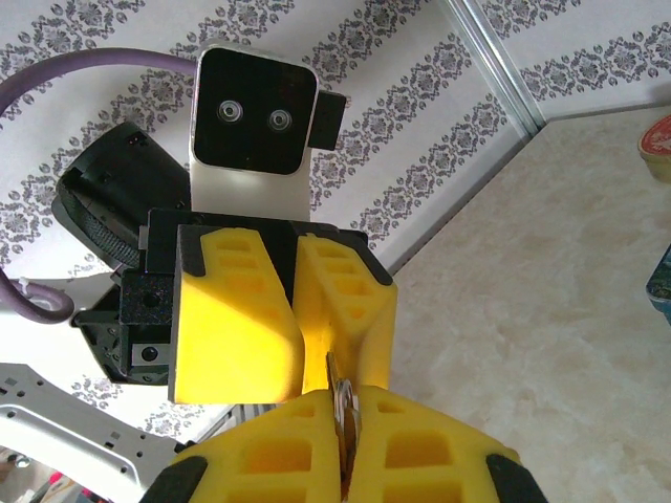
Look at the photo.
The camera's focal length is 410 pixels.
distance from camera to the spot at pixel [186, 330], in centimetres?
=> 10.1
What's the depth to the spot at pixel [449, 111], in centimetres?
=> 77.4
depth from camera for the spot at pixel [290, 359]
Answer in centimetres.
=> 9.4
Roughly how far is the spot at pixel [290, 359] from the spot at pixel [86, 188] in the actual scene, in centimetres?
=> 16.8
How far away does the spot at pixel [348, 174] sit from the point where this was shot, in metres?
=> 0.745
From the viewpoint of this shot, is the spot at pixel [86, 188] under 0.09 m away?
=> no
